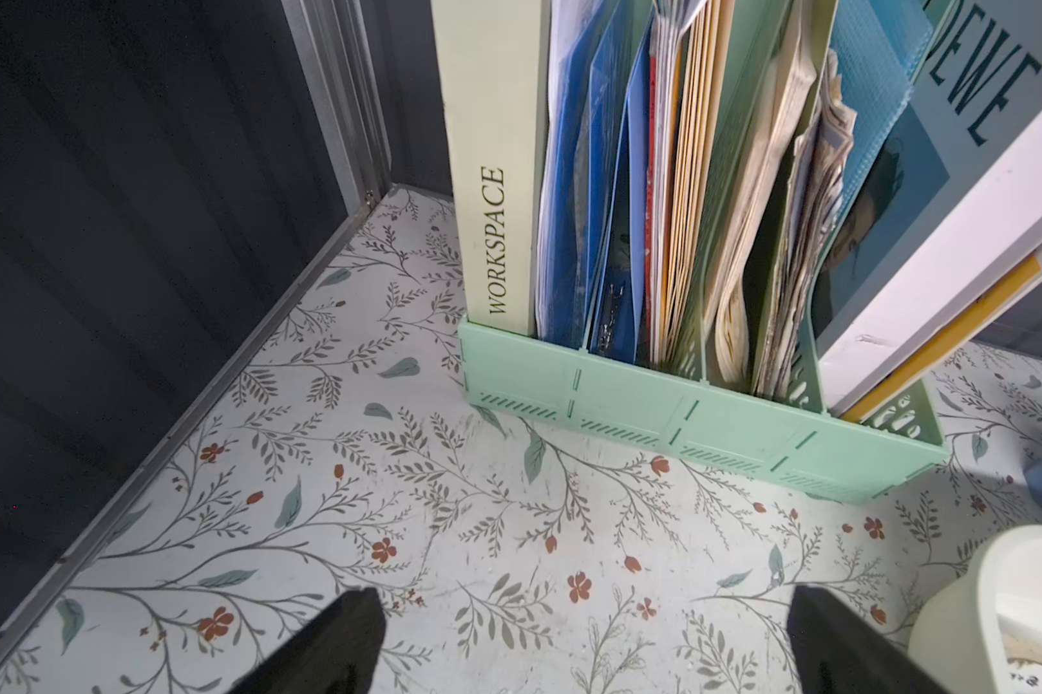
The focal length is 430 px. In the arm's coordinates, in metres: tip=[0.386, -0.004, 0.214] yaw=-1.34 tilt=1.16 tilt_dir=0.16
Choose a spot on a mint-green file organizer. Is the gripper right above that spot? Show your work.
Mint-green file organizer: at (793, 447)
Where the gripper would land: (528, 690)
Gap right in the image: about 0.170 m
Gap up in the image: about 0.126 m
Image right, in the arm's axes = (cos(yaw), sin(yaw)) = (cos(-1.34), sin(-1.34)) = (0.229, -0.973)
Image up, in the arm's axes = (-sin(yaw), cos(yaw)) = (0.973, 0.229)
Move = gap right * image right + gap up * image up = 0.170 * (0.229, -0.973) + 0.126 * (0.973, 0.229) = (0.162, -0.137) m
Goal = tip + move = (0.386, -0.004) + (0.162, -0.137) = (0.548, -0.141) m
Distance to move = sqrt(0.162^2 + (-0.137)^2) = 0.212 m
Lined up (within 0.02 m)? 0.212 >= 0.02, so no
